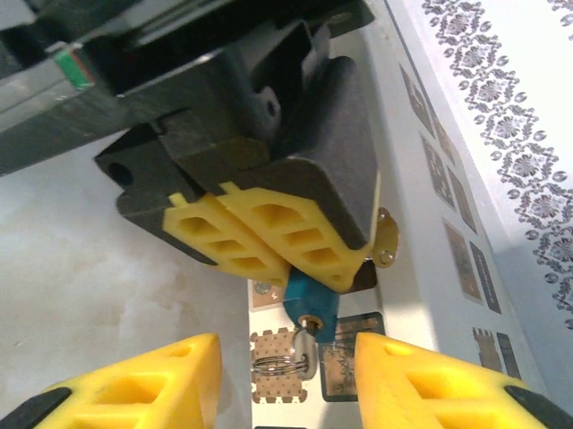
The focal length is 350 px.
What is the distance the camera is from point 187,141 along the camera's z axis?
6.1 centimetres

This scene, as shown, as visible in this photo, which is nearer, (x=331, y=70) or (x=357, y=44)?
(x=331, y=70)

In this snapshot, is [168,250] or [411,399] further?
[168,250]

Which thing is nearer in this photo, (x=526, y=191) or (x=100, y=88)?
(x=100, y=88)

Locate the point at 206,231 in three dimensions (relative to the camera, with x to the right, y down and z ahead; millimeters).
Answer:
(-21, 4, 92)

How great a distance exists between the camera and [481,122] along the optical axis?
51.1 cm

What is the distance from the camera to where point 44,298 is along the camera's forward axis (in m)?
0.152

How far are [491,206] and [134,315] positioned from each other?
0.501 meters

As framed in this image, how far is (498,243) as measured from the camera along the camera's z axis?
49.8 centimetres

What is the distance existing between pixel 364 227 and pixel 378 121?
0.260ft

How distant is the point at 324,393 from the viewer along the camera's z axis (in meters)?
0.129

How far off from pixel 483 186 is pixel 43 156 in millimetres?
555

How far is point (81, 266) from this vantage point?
16.5cm

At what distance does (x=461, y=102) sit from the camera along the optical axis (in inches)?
20.85

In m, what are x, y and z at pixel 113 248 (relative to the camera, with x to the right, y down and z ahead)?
(-0.088, 0.015, 0.177)

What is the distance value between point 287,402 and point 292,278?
59 millimetres

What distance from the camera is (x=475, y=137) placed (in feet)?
1.695
